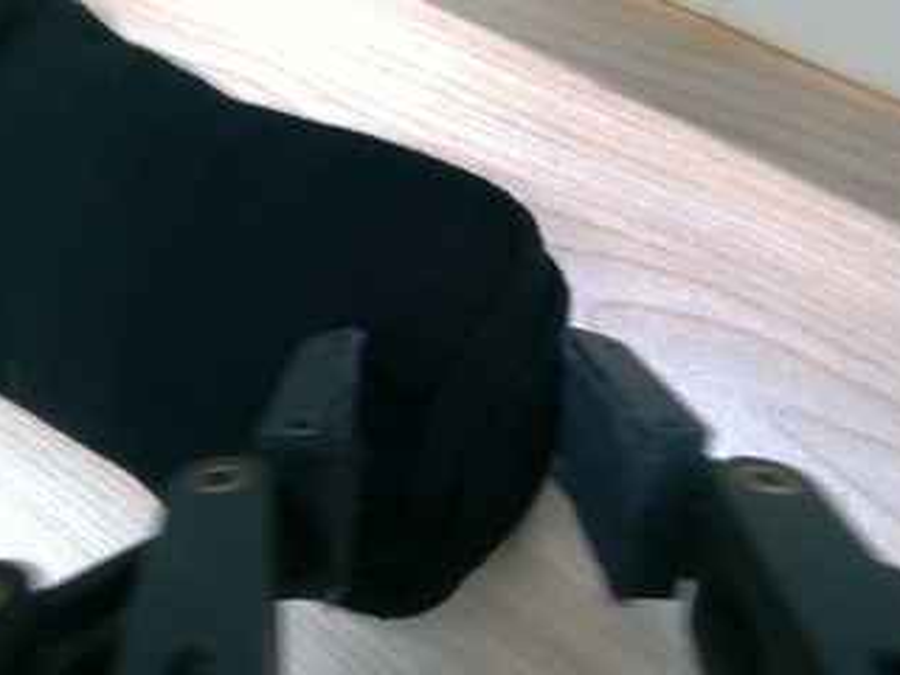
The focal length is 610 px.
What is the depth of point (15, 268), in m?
0.127
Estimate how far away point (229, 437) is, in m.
0.110
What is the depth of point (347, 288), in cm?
11.2
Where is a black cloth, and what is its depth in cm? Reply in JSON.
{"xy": [94, 232], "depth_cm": 12.8}
